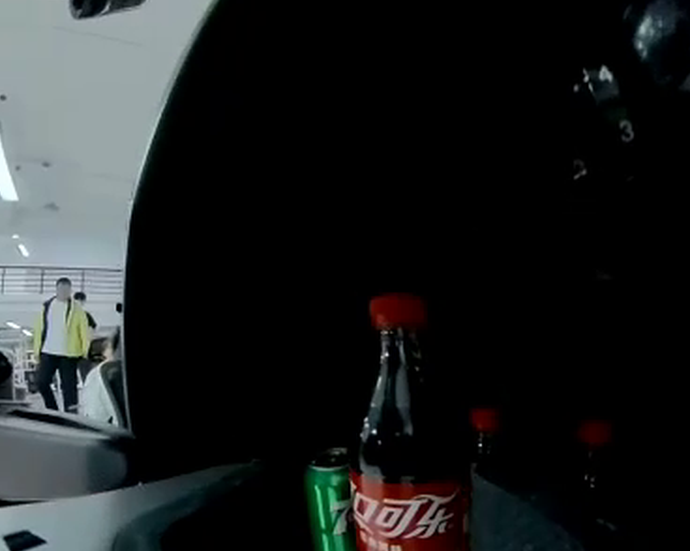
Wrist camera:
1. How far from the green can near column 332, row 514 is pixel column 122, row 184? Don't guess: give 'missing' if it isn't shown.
about 12.6 feet
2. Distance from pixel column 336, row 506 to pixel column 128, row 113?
about 10.0 feet
